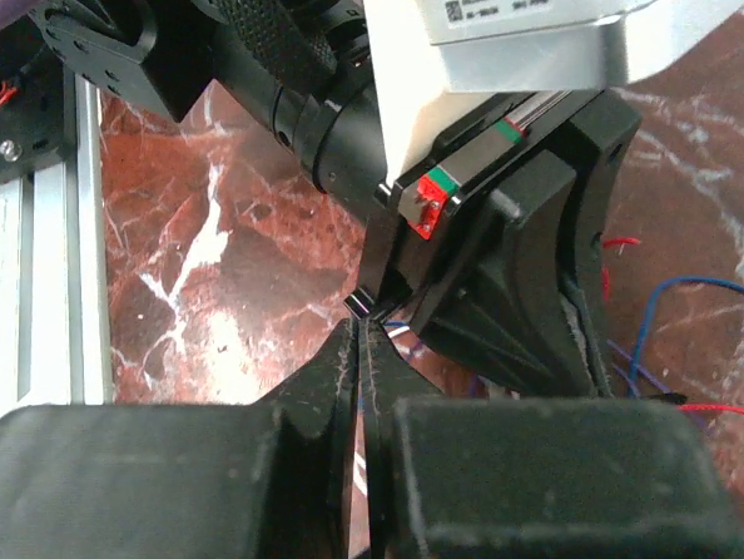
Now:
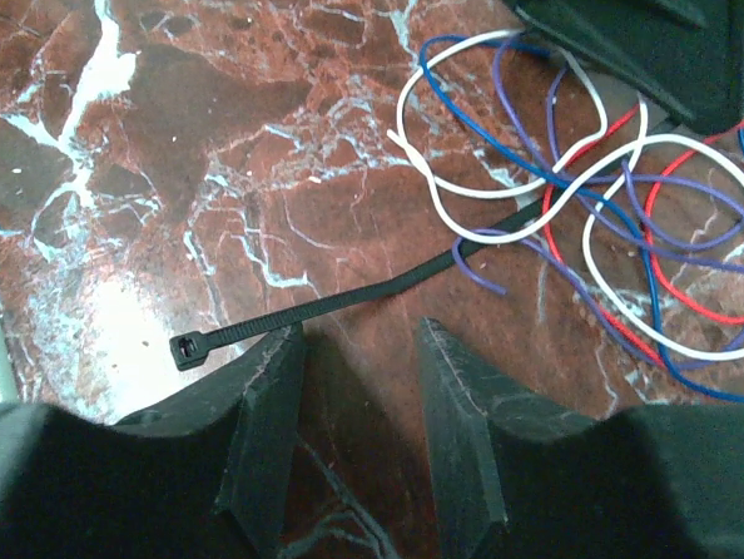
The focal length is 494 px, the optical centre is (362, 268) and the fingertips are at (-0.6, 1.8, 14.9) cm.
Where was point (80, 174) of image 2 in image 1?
[179, 326]
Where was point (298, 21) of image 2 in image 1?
[347, 217]
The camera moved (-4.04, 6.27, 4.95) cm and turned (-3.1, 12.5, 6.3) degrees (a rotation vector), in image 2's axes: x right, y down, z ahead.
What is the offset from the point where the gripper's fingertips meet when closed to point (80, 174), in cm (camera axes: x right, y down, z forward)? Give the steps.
Same point in image 1: (179, 326)
Lens distortion: small
Corrected for the turn = (179, 326) rotated by (3.1, -12.5, -6.3) degrees = (52, 332)
Disparity in y = 332 - 174 = 158 px
Pixels from centre = 332 - 268 = 64 px
Depth = (focal length · move down - pixels from centre · move ahead) / disparity = (494 · 6.27 - 64 · 4.95) / 158 = (3097.38 - 316.8) / 158 = 2780.58 / 158 = 17.6 cm
Right of the camera ≈ -10.2 cm
Down from the camera ≈ -3.4 cm
Offset = (right, down, depth) - fingertips = (-10.2, -3.4, 17.6) - (-0.6, 1.8, 14.9) = (-9.6, -5.2, 2.7) cm
Would the fingertips close on that exact spot? no
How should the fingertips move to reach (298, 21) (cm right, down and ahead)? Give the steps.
Same point in image 1: (347, 217)
Lens distortion: small
Corrected for the turn = (347, 217) rotated by (3.1, -12.5, -6.3) degrees = (229, 196)
Disparity in y = 196 - 21 = 175 px
Pixels from centre = 196 - 268 = -72 px
Depth = (focal length · move down - pixels from centre · move ahead) / disparity = (494 · 6.27 - (-72) · 4.95) / 175 = (3097.38 - (-356.4)) / 175 = 3453.78 / 175 = 19.7 cm
Right of the camera = (x - centre x) · depth / focal length = (298 - 362) · 19.7 / 494 = -2.6 cm
Down from the camera = (y - centre y) · depth / focal length = (21 - 268) · 19.7 / 494 = -9.8 cm
Offset = (right, down, depth) - fingertips = (-2.6, -9.8, 19.7) - (-0.6, 1.8, 14.9) = (-2.0, -11.6, 4.8) cm
Would the fingertips close on that exact spot? no
